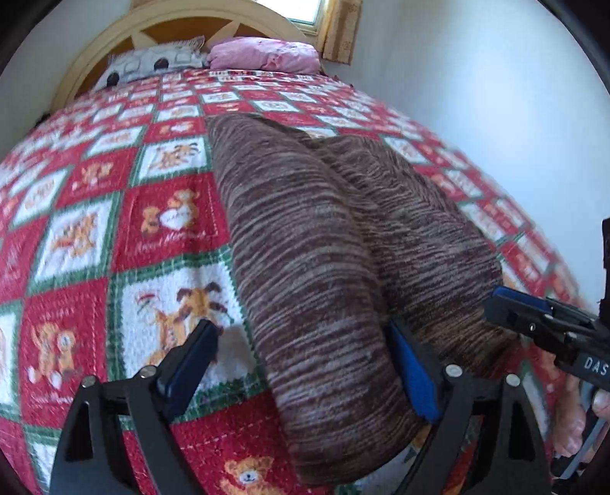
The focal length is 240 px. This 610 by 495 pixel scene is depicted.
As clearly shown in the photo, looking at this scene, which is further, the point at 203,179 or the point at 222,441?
the point at 203,179

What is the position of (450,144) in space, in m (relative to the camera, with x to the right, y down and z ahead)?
(0.459, -0.328, 0.586)

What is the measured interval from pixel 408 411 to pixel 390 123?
62.3cm

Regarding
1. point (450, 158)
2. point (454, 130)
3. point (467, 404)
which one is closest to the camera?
point (467, 404)

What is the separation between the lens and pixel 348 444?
0.063 meters

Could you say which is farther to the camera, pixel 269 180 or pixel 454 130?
pixel 454 130

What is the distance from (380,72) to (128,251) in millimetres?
2224

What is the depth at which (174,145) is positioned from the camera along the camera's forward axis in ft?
0.771

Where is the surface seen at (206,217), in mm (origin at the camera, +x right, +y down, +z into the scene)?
(-75, -24, 168)

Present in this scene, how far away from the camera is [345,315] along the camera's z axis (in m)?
0.088

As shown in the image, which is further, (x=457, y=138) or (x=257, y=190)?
(x=457, y=138)

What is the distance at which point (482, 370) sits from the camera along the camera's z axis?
0.103m

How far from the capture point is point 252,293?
10.5 cm

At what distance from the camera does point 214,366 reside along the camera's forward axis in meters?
0.101

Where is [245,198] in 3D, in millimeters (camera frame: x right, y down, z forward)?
(-33, -28, 127)

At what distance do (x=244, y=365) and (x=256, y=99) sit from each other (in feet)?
1.660

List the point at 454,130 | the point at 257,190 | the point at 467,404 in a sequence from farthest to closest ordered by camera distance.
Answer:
the point at 454,130 → the point at 257,190 → the point at 467,404

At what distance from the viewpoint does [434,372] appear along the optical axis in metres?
0.066

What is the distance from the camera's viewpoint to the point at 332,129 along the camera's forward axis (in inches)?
14.07

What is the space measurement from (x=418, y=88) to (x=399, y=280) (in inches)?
75.41

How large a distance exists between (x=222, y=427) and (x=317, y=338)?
6.6 centimetres

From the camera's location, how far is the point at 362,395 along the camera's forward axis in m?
0.073

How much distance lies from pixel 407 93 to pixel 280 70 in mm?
1121
